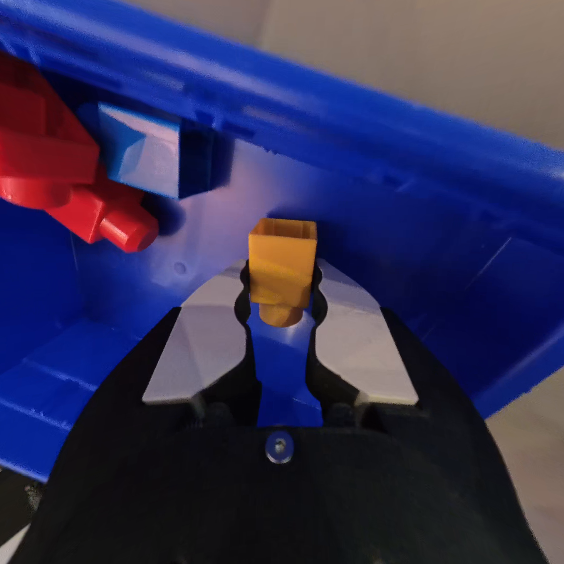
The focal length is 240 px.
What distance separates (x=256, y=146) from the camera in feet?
0.407

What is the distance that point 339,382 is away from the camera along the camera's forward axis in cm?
6.6

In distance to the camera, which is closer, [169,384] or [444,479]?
[444,479]

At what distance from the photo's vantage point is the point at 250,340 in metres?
0.078

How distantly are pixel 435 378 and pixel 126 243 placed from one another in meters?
0.154

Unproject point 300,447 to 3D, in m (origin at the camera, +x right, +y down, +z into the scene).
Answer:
(0.004, 0.034, 0.049)

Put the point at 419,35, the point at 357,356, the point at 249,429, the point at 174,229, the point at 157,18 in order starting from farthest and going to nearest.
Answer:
the point at 174,229 → the point at 419,35 → the point at 357,356 → the point at 249,429 → the point at 157,18

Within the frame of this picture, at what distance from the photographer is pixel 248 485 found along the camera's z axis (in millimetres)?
44

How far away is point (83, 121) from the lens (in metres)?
0.107

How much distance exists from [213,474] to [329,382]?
0.036 m

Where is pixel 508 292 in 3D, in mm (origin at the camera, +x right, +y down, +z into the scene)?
(109, 5, 114)

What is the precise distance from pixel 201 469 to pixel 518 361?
0.425ft

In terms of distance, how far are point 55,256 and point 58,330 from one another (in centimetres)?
6.6

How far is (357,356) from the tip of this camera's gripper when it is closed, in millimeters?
81

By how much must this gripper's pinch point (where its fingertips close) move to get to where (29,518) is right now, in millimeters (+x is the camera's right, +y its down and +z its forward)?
(-796, 756, 604)

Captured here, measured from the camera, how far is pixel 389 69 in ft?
0.332

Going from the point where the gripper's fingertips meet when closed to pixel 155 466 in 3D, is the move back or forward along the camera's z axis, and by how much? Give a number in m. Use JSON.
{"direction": "back", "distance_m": 0.097}

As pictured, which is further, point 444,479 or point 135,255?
point 135,255

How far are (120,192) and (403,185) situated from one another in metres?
0.144

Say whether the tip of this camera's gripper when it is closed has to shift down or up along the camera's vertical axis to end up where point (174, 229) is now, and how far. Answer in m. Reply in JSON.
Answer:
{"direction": "up", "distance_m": 0.025}

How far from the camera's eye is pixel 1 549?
1415 millimetres

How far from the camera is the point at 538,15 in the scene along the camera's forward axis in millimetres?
86

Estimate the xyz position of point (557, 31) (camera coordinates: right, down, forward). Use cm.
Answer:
(10.2, -9.2, 8.7)

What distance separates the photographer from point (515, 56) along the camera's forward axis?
92mm

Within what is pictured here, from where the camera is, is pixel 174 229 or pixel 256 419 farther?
pixel 256 419

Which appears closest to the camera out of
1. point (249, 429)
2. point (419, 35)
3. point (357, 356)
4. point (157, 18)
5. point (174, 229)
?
point (157, 18)

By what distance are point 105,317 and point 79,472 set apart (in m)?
0.200
